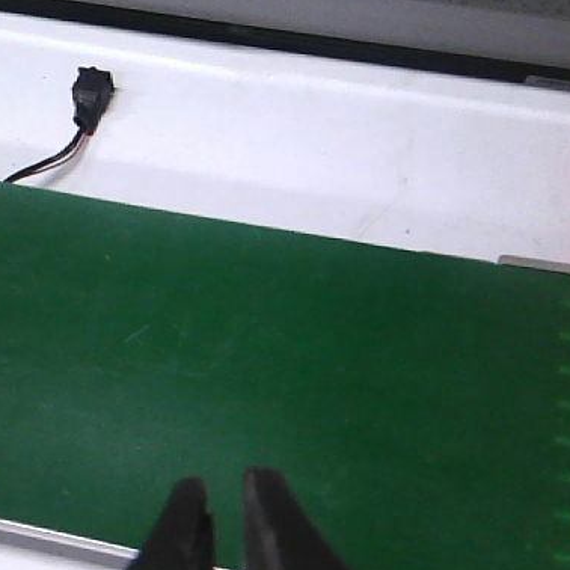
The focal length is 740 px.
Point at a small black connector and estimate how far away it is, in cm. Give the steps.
Position in the image: (92, 91)
Edge pixels: (79, 126), (100, 70)
Size in the image = sqrt((100 - 79)^2 + (126 - 70)^2) = 60 px
True size: about 3.8 cm
Distance = focal length * true size / size in the image = 740 * 3.8 / 60 = 46.9 cm
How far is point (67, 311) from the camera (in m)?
0.32
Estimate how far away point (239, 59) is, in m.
0.47
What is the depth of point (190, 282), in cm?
32.1
